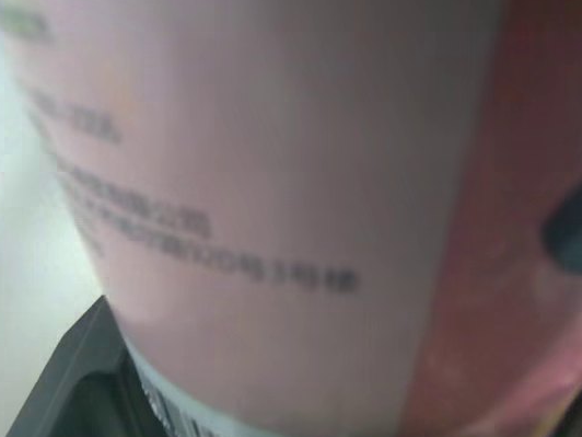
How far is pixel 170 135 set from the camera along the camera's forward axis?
0.04m

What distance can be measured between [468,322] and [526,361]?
0.041 ft

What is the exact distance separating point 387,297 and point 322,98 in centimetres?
2.2

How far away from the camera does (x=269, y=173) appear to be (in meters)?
0.04

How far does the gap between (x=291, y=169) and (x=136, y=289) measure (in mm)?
28

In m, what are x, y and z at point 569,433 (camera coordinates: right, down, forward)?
(0.042, 0.032, 0.064)

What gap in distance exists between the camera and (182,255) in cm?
4.8

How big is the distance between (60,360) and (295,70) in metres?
0.05

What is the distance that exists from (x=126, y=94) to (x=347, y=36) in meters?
0.02

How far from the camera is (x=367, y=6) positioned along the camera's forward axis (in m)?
0.03

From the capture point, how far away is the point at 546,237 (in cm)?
4.5

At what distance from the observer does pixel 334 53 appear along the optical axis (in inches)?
1.42

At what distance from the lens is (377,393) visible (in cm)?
5.2

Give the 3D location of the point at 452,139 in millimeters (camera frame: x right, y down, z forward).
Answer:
(14, -7, 39)

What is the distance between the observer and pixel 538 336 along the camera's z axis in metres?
0.05

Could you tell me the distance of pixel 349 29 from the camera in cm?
3.5

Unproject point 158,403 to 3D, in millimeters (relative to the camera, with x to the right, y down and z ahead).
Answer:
(-19, 27, 62)

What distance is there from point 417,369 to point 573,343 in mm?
22
